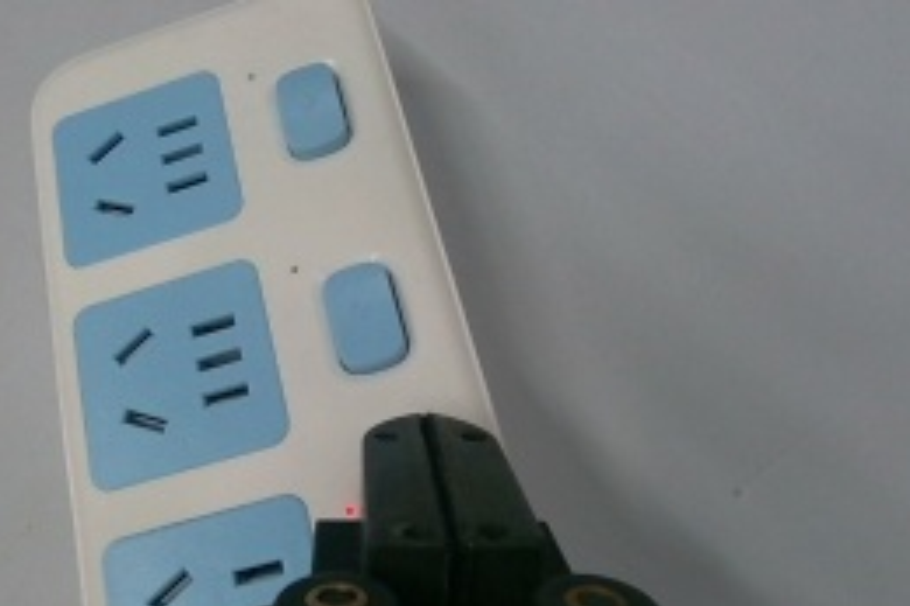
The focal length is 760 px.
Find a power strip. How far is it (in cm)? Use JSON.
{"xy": [260, 331], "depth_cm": 12.5}
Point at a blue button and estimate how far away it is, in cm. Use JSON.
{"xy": [313, 110], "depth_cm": 13.4}
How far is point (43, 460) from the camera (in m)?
0.160
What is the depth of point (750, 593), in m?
0.127
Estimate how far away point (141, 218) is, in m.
0.136
